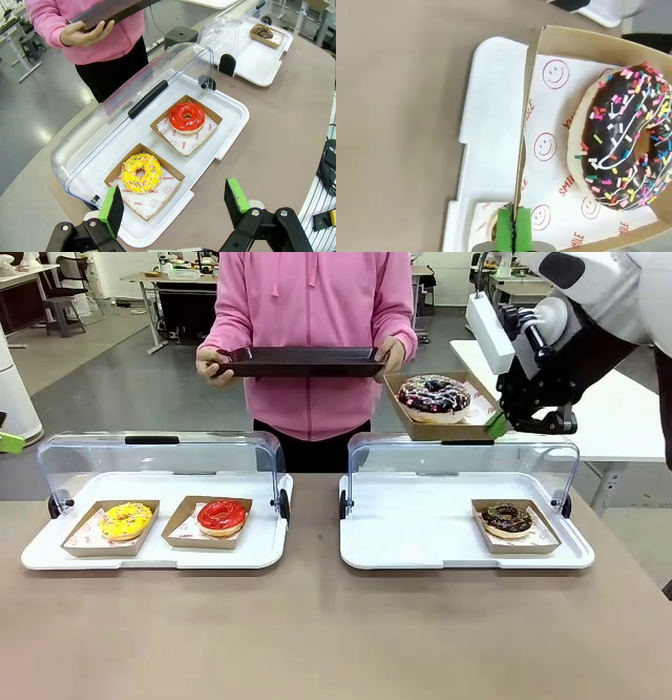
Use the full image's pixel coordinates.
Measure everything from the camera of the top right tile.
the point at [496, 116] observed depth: 484 millimeters.
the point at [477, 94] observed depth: 445 millimeters.
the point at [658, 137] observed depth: 168 millimeters.
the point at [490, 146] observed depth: 486 millimeters.
